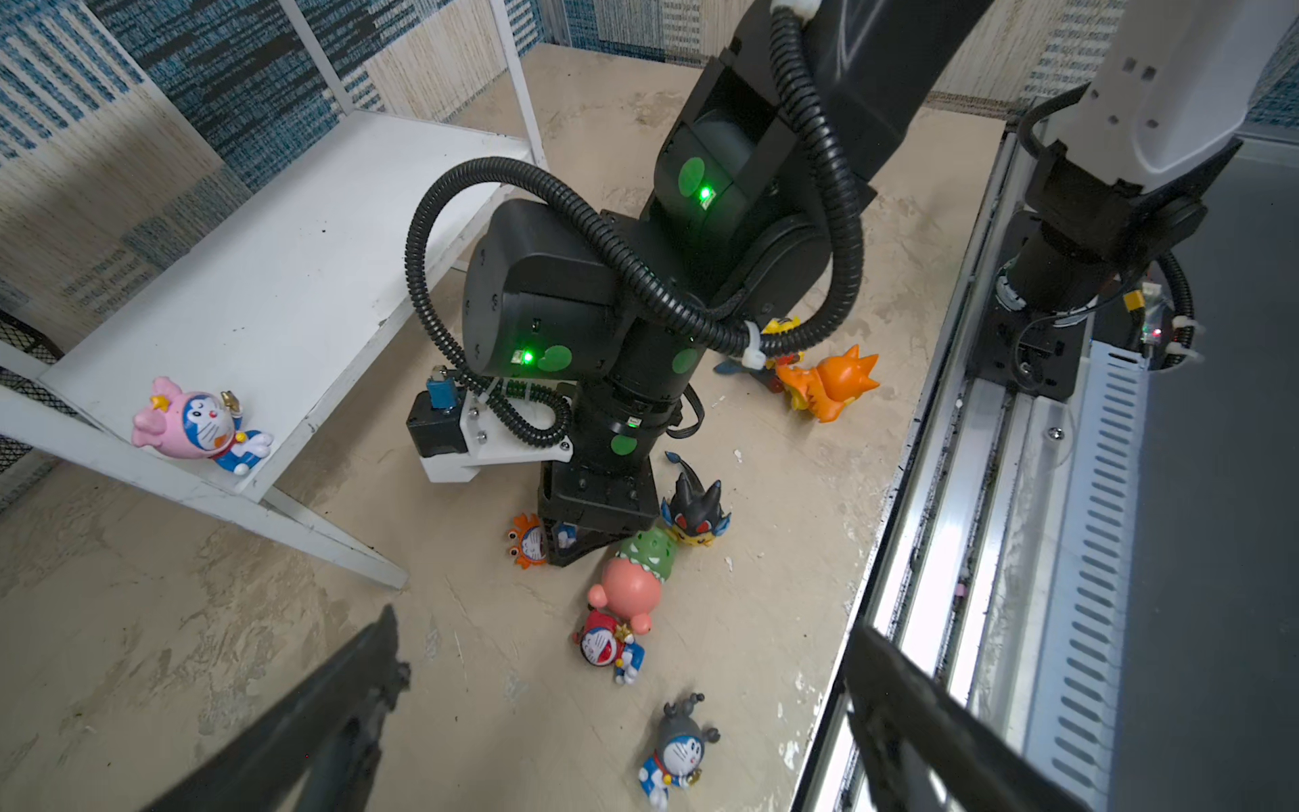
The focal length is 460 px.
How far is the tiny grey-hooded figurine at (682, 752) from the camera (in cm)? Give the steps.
Actual span ≈ 2.8 cm
Endpoints: (655, 738), (701, 763)
Apparent span = √((701 − 655)² + (763 − 738)²) = 52 px
Distance = focal length × actual span ÷ apparent span = 460 × 2.8 ÷ 52 = 24.8 cm
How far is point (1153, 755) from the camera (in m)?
0.252
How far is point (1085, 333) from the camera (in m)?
0.383
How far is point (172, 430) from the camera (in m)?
0.196
